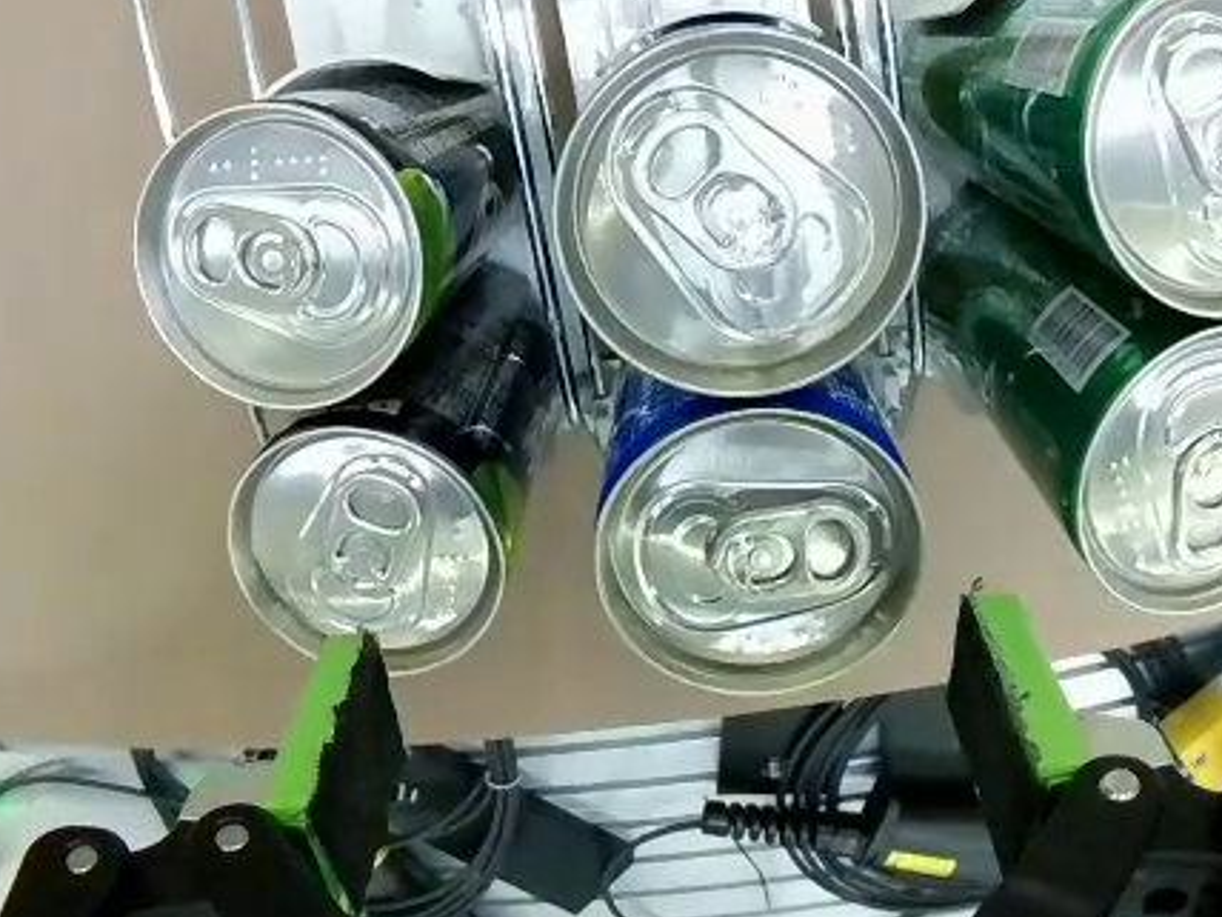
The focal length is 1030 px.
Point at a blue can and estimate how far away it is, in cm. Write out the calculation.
Pixel: (760, 529)
Opposite edges: (597, 534), (920, 529)
Span in the image = √((920 − 597)² + (534 − 529)²) = 323 px
Physical span ≈ 5.0 cm
Depth = focal length × physical span ÷ span in the image = 1030 × 5.0 ÷ 323 = 15.9 cm
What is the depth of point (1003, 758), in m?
0.11
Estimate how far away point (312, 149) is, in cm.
15.9
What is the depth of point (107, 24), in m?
0.28
